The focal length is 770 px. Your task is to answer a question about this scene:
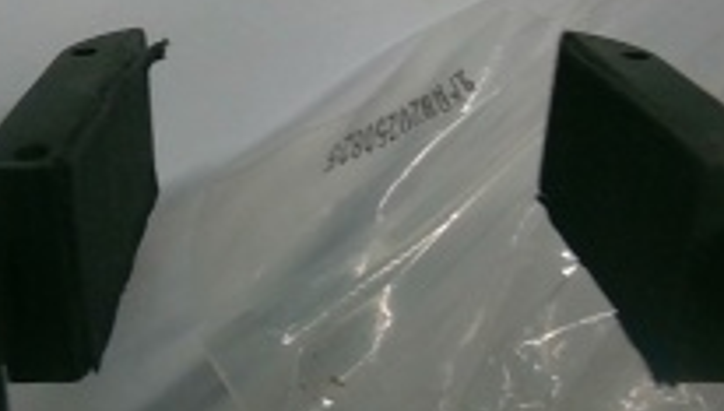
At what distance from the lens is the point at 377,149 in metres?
0.13

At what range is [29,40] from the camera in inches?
4.53

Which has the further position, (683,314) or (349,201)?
(349,201)

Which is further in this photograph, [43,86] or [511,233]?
[511,233]

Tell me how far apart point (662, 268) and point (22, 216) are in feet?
0.21

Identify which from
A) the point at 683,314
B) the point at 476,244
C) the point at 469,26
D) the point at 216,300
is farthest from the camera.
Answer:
the point at 469,26

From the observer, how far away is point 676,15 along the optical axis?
17.6cm

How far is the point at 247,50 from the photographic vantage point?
0.424ft

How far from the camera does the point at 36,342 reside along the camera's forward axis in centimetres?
7.4

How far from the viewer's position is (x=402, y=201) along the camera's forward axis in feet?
0.42

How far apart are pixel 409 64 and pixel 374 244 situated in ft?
0.12

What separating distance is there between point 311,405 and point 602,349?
5.0 centimetres

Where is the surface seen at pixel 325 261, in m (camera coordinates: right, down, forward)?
(-0.006, 0.008, 0.117)

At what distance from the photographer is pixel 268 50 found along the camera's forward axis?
0.429 feet

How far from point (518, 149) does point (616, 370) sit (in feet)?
0.13

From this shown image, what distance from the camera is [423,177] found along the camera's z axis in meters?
0.13

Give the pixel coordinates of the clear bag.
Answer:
(539, 282)

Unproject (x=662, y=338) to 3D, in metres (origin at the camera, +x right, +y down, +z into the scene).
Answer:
(0.031, 0.014, 0.085)
